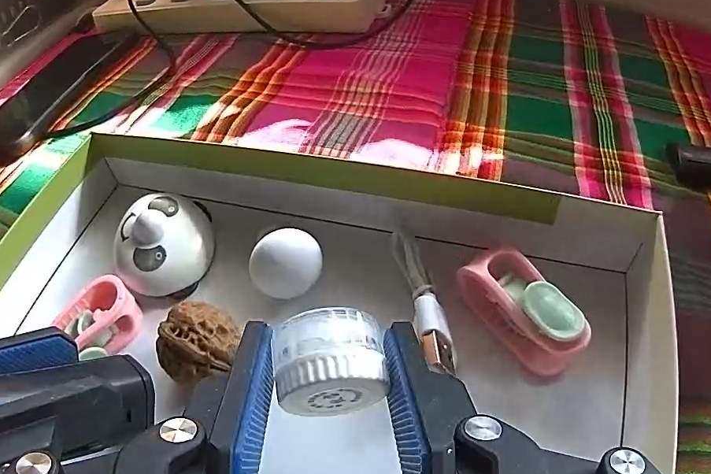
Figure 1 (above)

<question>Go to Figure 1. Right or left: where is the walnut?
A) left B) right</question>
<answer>A)</answer>
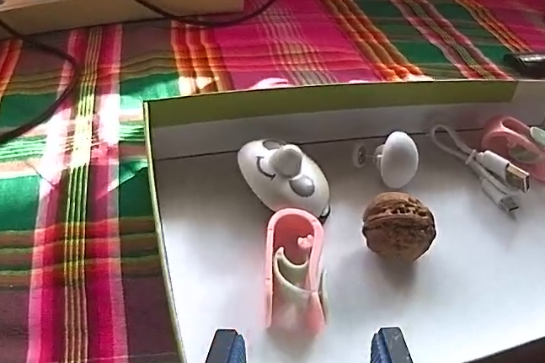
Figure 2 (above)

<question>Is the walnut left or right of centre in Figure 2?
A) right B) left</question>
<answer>A)</answer>
